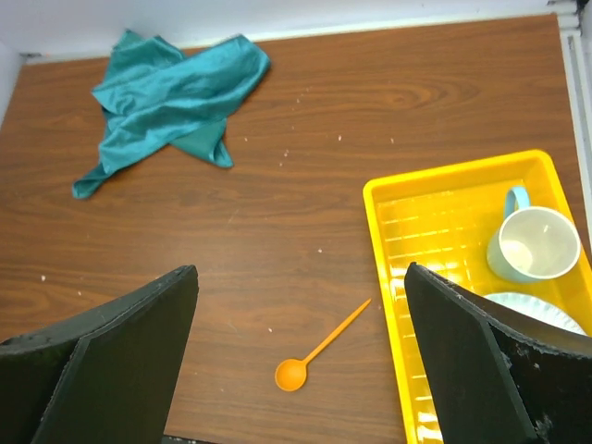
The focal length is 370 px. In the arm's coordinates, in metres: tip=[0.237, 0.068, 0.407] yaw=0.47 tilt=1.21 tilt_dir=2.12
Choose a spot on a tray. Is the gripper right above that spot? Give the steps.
Tray: pixel (435, 217)
Going straight down, the gripper lands at: (361, 328)
Error right in the image ≈ 0.117 m
Error up in the image ≈ 0.156 m
Image right, in the arm's axes = (cos(yaw), sin(yaw)) = (cos(0.47), sin(0.47)) = (0.892, 0.453)
Image up, in the arm's axes = (-sin(yaw), cos(yaw)) = (-0.453, 0.892)
Move = error right × image right + error up × image up = 0.117 × (0.892, 0.453) + 0.156 × (-0.453, 0.892) = (0.034, 0.192) m
Target = tip + move = (0.237, 0.068) + (0.034, 0.192) = (0.271, 0.260) m
Length of the move = √(0.034² + 0.192²) = 0.195 m
Lined up (within 0.02 m)? 0.195 ≥ 0.02, so no
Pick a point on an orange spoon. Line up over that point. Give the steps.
Orange spoon: pixel (290, 372)
Going straight down, the gripper lands at: (361, 328)
Error right in the image ≈ -0.102 m
Error up in the image ≈ -0.059 m
Image right, in the arm's axes = (cos(yaw), sin(yaw)) = (cos(0.47), sin(0.47)) = (0.892, 0.453)
Image up, in the arm's axes = (-sin(yaw), cos(yaw)) = (-0.453, 0.892)
Move = error right × image right + error up × image up = -0.102 × (0.892, 0.453) + (-0.059) × (-0.453, 0.892) = (-0.064, -0.099) m
Target = tip + move = (0.237, 0.068) + (-0.064, -0.099) = (0.173, -0.031) m
Length of the move = √((-0.064)² + (-0.099)²) = 0.118 m
Lined up before the move (within 0.02 m)? 0.118 ≥ 0.02, so no
